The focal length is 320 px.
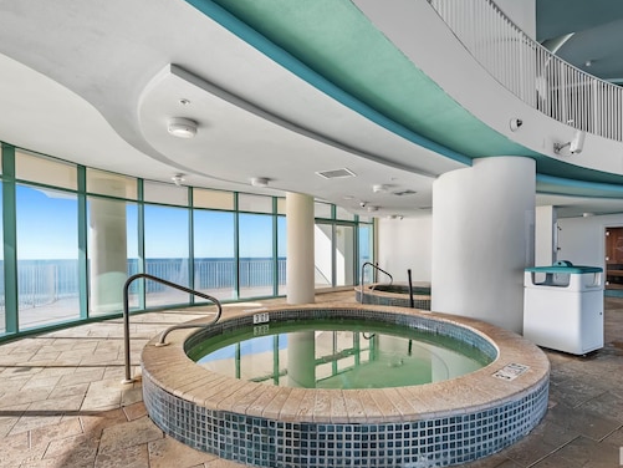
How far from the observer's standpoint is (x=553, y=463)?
76.2 inches

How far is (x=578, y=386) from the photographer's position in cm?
304

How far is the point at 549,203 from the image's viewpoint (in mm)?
7551

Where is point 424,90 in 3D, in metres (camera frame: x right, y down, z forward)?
(0.91, -1.16, 2.66)

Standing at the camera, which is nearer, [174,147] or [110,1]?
[110,1]

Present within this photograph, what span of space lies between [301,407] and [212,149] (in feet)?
9.47

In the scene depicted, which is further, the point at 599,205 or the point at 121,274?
the point at 599,205

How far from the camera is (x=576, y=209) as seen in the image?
8.47m

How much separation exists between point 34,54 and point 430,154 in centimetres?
374

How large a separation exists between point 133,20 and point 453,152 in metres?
3.69

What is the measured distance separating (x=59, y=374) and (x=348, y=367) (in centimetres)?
315

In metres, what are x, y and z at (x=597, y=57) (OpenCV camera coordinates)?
(6.50, -4.00, 7.57)

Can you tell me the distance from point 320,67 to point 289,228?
467 cm

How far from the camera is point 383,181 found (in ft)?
17.1

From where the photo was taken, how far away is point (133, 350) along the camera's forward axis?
4.12 meters

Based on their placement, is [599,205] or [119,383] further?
[599,205]

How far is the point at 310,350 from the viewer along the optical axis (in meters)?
4.41

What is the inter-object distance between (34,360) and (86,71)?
3.51m

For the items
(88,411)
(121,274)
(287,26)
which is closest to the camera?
(287,26)

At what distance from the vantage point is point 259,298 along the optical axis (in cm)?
845

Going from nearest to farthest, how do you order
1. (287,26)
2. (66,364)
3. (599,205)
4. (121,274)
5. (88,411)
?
(287,26) → (88,411) → (66,364) → (121,274) → (599,205)

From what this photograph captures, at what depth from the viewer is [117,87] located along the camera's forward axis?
2.53m

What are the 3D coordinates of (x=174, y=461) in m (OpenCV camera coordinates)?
(-0.84, 1.39, 1.96)
